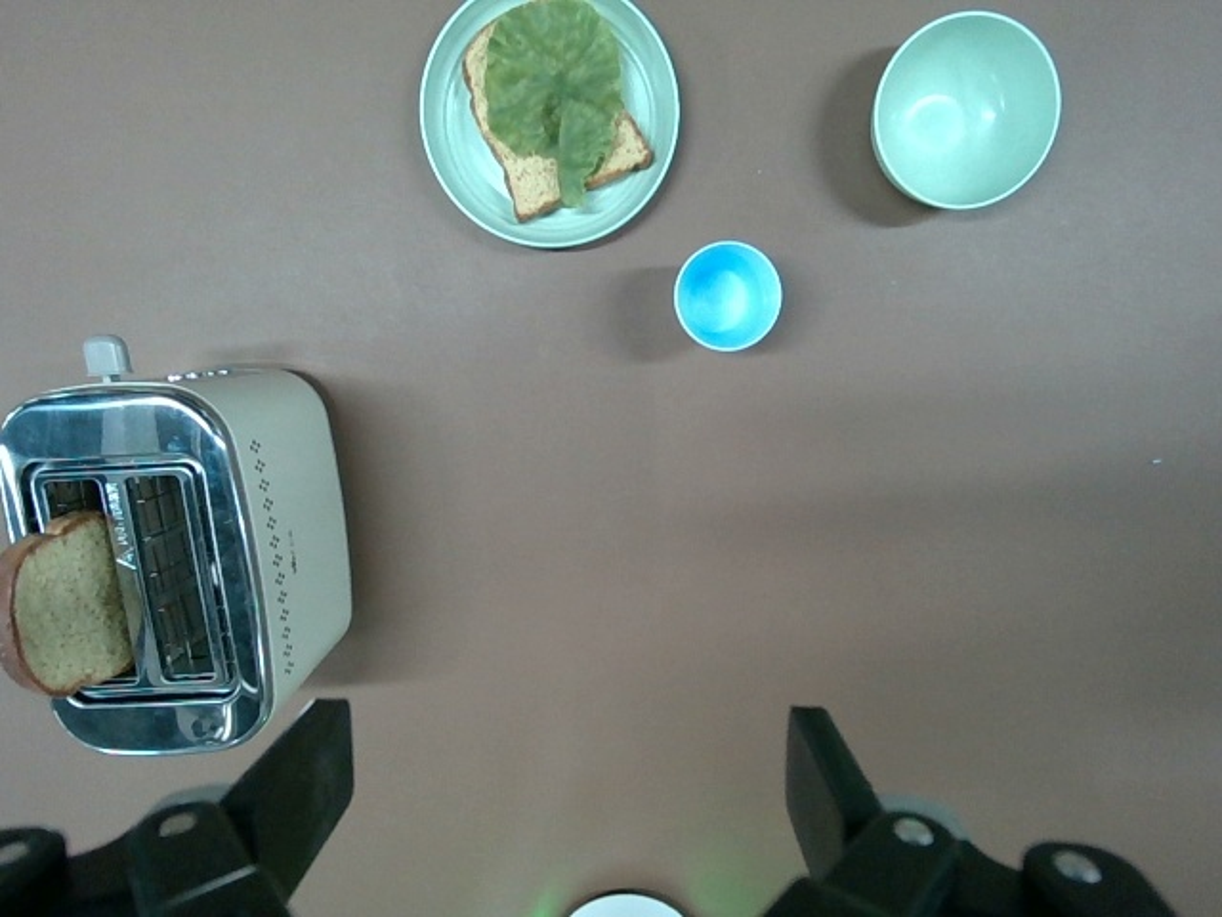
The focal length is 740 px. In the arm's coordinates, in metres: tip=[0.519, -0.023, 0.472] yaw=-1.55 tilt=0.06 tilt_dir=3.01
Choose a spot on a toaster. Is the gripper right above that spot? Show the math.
Toaster: pixel (289, 533)
Where the gripper would land: (610, 455)
Gap right in the image ≈ -0.227 m
Gap up in the image ≈ -0.034 m
Image right, in the arm's axes = (cos(yaw), sin(yaw)) = (cos(-1.55), sin(-1.55)) = (0.021, -1.000)
Image up, in the arm's axes = (-sin(yaw), cos(yaw)) = (1.000, 0.021)
Move = gap right × image right + gap up × image up = -0.227 × (0.021, -1.000) + (-0.034) × (1.000, 0.021) = (-0.039, 0.226) m
Goal = tip + move = (0.519, -0.023) + (-0.039, 0.226) = (0.480, 0.203) m
Length of the move = √((-0.039)² + 0.226²) = 0.229 m
Lined up (within 0.02 m)? 0.229 ≥ 0.02, so no
